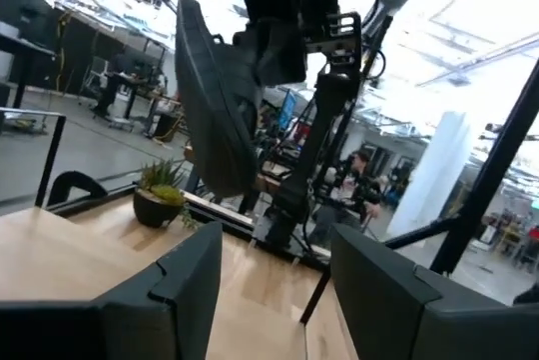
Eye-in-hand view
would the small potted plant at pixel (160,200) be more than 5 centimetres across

Yes.

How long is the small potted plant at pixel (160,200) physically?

13.3 centimetres.

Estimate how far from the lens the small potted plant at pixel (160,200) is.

63.0 centimetres.

